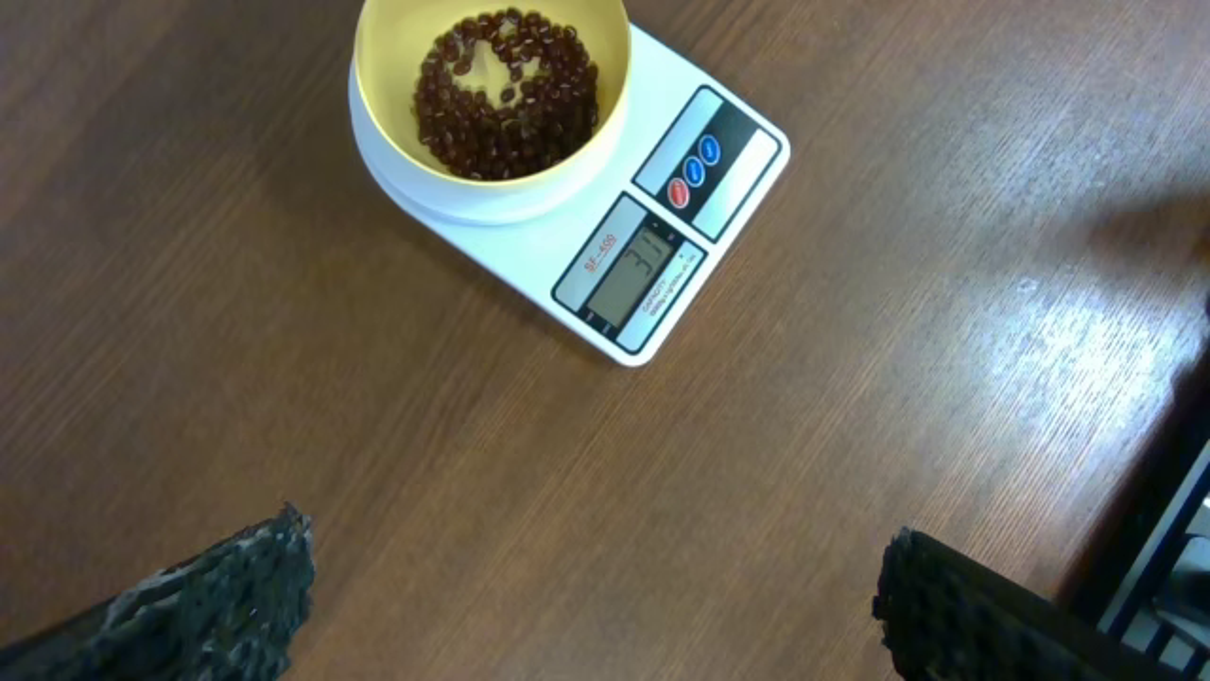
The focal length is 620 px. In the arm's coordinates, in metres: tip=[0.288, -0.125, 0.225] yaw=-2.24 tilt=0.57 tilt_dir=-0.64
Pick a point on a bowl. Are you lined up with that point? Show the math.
Bowl: at (380, 48)
Where the gripper would land: (613, 456)
Offset right in the picture ≈ -0.106 m
Offset up in the picture ≈ 0.185 m
Picture right, in the arm's axes = (cos(yaw), sin(yaw)) = (cos(-2.24), sin(-2.24)) = (-0.620, -0.784)
Picture up, in the arm's axes = (-sin(yaw), cos(yaw)) = (0.784, -0.620)
Move = offset right × picture right + offset up × picture up = -0.106 × (-0.620, -0.784) + 0.185 × (0.784, -0.620) = (0.211, -0.032) m
Target = tip + move = (0.288, -0.125) + (0.211, -0.032) = (0.499, -0.157) m
Distance to move = √(0.211² + (-0.032)²) = 0.213 m
Lined up (within 0.02 m)? 0.213 ≥ 0.02, so no
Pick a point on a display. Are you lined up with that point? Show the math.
Display: at (639, 263)
Where the gripper would land: (613, 456)
Offset right in the picture ≈ 0.013 m
Offset up in the picture ≈ 0.101 m
Picture right, in the arm's axes = (cos(yaw), sin(yaw)) = (cos(-2.24), sin(-2.24)) = (-0.620, -0.784)
Picture up, in the arm's axes = (-sin(yaw), cos(yaw)) = (0.784, -0.620)
Move = offset right × picture right + offset up × picture up = 0.013 × (-0.620, -0.784) + 0.101 × (0.784, -0.620) = (0.071, -0.073) m
Target = tip + move = (0.288, -0.125) + (0.071, -0.073) = (0.359, -0.198) m
Distance to move = √(0.071² + (-0.073)²) = 0.102 m
Lined up (within 0.02 m)? 0.102 ≥ 0.02, so no
